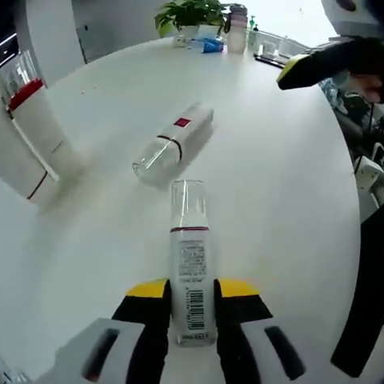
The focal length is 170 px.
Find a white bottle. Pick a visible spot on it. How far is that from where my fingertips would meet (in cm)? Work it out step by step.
Where the fingertips would meet: pixel (186, 267), depth ≈ 12.4 cm
White bottle: pixel (189, 256), depth ≈ 10.3 cm
Forward = object depth - fingertip depth = 10.3 - 12.4 = -2.1 cm
Right of the fingertips ≈ 0.3 cm
Down from the fingertips ≈ -1.7 cm
Distance = √(forward² + right² + down²) = √((-2.1)² + 0.3² + (-1.7)²) = 2.7 cm
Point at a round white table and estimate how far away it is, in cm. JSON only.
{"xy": [287, 209], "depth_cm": 14.6}
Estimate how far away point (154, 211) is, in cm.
14.7
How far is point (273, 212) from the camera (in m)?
0.145
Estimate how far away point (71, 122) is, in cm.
23.1
